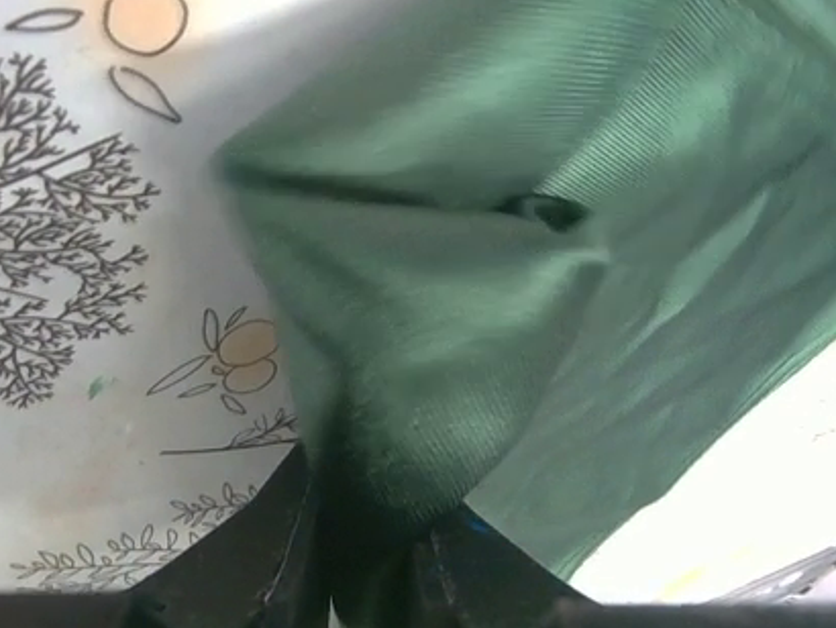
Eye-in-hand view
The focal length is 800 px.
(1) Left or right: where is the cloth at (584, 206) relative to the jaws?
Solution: Right, as far as I can tell.
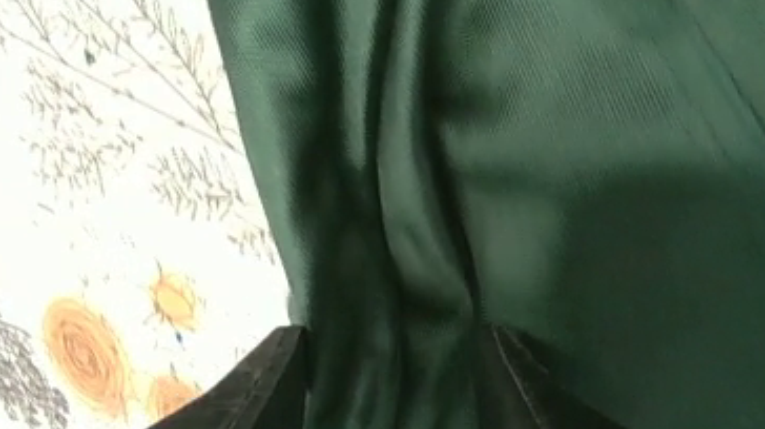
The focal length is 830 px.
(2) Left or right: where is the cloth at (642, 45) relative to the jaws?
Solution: Right, as far as I can tell.
